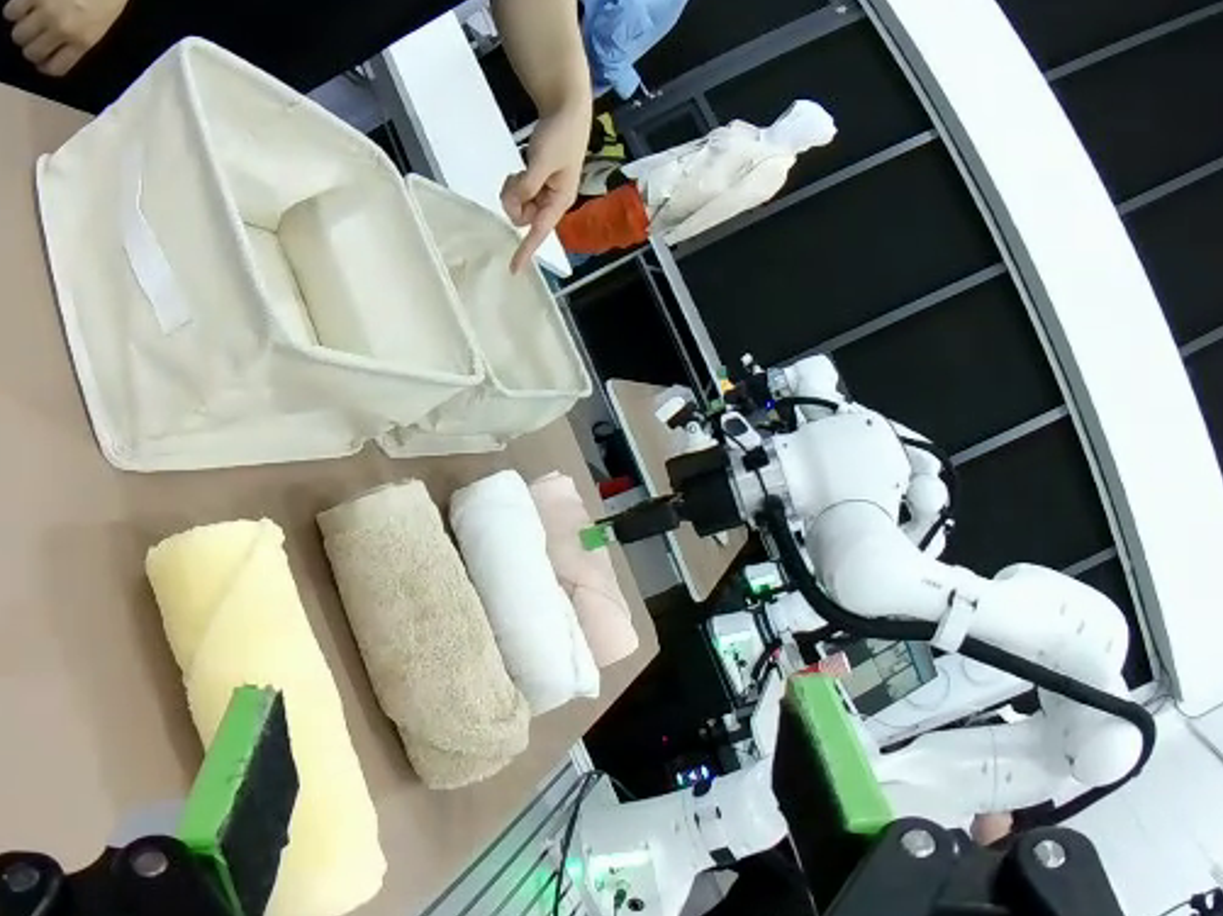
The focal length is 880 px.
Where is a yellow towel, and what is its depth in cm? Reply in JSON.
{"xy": [237, 624], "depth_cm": 41.7}
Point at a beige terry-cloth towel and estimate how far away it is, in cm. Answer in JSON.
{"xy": [447, 693], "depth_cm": 55.8}
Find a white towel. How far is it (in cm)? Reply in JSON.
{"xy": [495, 522], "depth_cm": 77.7}
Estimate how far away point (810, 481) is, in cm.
84.3
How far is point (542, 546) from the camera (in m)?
0.79
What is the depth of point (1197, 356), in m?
3.18
